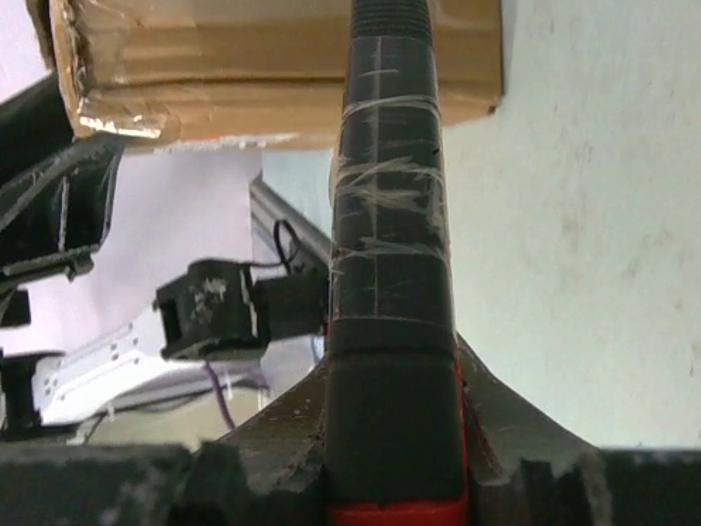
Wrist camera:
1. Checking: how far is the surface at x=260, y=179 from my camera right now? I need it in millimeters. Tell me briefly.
The surface at x=260, y=179 sits about 841mm away.
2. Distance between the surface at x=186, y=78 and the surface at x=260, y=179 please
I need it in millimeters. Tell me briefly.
Straight line: 575mm.
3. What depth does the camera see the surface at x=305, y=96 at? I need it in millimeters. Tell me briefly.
281mm or so.
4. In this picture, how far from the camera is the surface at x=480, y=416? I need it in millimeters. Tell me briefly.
Looks like 86mm.
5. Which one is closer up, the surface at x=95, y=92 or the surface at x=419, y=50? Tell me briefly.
The surface at x=419, y=50, I think.
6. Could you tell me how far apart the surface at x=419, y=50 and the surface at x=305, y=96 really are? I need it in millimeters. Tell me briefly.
~177mm
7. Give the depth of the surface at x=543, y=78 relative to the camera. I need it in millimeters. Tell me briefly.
Its depth is about 282mm.
